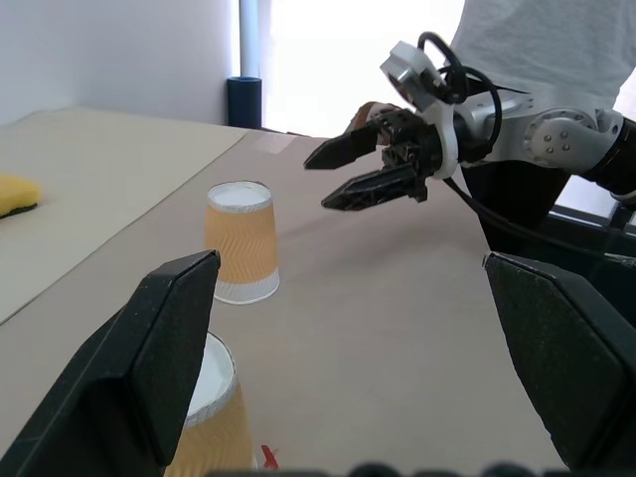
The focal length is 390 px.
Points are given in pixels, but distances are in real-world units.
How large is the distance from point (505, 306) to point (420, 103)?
25.8 centimetres

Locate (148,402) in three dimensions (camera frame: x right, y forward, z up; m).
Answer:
(-0.027, 0.063, -0.026)

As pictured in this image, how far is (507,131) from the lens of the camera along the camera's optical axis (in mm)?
351

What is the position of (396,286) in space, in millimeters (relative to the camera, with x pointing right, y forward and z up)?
(70, 355, -43)

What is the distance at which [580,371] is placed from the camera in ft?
0.22

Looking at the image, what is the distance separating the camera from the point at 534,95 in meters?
0.35

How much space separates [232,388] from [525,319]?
0.393 ft

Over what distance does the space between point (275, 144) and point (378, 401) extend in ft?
1.86

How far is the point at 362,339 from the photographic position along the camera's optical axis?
29.9 centimetres

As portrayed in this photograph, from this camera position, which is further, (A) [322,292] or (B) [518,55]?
(B) [518,55]

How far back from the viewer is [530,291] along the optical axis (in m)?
0.08

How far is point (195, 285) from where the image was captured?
0.08 metres

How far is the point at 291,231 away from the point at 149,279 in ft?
1.18

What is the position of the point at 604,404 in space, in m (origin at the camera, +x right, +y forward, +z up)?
(0.045, 0.061, -0.026)

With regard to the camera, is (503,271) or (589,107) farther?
(589,107)

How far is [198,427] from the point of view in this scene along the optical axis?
0.15m

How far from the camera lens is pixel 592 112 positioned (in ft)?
1.08

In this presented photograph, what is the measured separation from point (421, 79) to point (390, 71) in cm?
2.5

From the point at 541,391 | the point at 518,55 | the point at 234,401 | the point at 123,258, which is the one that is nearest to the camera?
the point at 541,391

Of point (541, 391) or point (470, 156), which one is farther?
point (470, 156)

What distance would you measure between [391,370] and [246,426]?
12.1cm

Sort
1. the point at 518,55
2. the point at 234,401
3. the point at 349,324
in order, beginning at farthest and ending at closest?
the point at 518,55, the point at 349,324, the point at 234,401

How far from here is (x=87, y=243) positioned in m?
0.40
